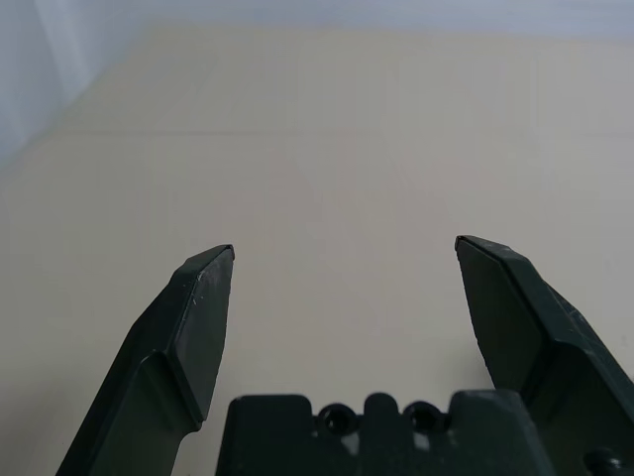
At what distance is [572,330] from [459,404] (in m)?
0.04

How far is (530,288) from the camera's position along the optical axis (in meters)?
0.09

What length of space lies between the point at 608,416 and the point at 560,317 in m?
0.02

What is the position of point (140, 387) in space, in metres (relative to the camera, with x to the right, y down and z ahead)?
(-0.034, 0.028, 0.074)

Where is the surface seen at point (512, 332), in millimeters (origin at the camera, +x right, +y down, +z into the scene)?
(46, 22, 91)

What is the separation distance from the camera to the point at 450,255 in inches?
11.20

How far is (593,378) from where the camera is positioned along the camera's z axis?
0.07m

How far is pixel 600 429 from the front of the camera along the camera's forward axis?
0.07 m

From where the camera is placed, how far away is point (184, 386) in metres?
0.08

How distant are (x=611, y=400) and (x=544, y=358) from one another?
1.4cm

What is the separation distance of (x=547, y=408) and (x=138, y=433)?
82mm

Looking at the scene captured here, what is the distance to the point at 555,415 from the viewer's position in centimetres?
7.9

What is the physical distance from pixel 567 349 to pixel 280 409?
0.187ft

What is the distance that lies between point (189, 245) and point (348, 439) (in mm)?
245

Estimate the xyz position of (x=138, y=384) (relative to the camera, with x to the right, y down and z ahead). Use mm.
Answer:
(-34, 27, 73)

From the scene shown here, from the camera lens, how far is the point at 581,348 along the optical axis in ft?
0.24

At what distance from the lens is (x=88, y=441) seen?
61 millimetres

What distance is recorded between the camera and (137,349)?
3.03 inches
